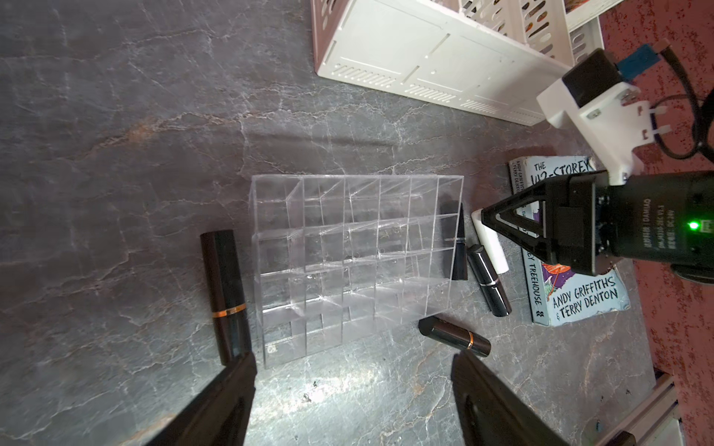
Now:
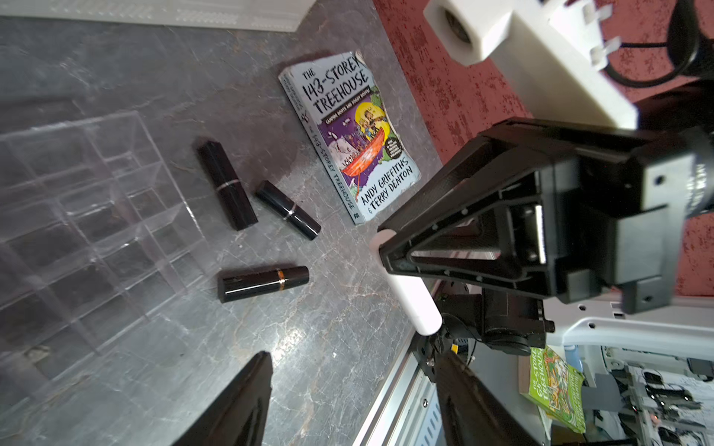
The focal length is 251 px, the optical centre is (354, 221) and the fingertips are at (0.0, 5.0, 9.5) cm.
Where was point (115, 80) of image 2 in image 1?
[414, 139]
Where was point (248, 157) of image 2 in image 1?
[469, 220]
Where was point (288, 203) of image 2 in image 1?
[492, 273]
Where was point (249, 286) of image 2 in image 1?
[446, 331]
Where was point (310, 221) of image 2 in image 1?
[505, 298]
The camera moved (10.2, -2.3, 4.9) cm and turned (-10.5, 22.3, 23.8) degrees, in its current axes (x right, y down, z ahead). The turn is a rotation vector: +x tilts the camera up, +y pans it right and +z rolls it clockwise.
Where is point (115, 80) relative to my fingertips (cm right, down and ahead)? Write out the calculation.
Match in image 1: (414, 139)
Lens distortion: small
Corrected for the turn = (414, 139) rotated by (10.5, -22.3, -23.8) degrees = (266, 85)
Parallax in x = 266 - 115 = 151 px
Pixels from centre = 266 - 354 = -88 px
Depth = (focal length × move right - pixels from centre × move ahead) / parallax = (251 × 10.2 - (-88) × 4.9) / 151 = (2560.2 - (-431.2)) / 151 = 2991.4 / 151 = 19.8 cm
Right of the camera ≈ -18.9 cm
Down from the camera ≈ -10.5 cm
From the fingertips = (right, down, depth) - fingertips = (-18.9, -10.5, 19.8) - (0.0, 5.0, 9.5) = (-18.9, -15.5, 10.3) cm
If I closed now, would that point be between the fingertips? no
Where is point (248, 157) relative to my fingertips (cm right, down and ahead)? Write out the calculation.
Match in image 1: (469, 220)
Lens distortion: small
Corrected for the turn = (469, 220) rotated by (10.5, -22.3, -23.8) degrees = (350, 152)
Parallax in x = 350 - 248 = 102 px
Pixels from centre = 350 - 354 = -4 px
Depth = (focal length × move right - pixels from centre × move ahead) / parallax = (251 × 10.2 - (-4) × 4.9) / 102 = (2560.2 - (-19.6)) / 102 = 2579.8 / 102 = 25.3 cm
Right of the camera ≈ -10.6 cm
Down from the camera ≈ -6.1 cm
From the fingertips = (right, down, depth) - fingertips = (-10.6, -6.1, 25.3) - (0.0, 5.0, 9.5) = (-10.6, -11.1, 15.8) cm
If I closed now, would that point be between the fingertips? no
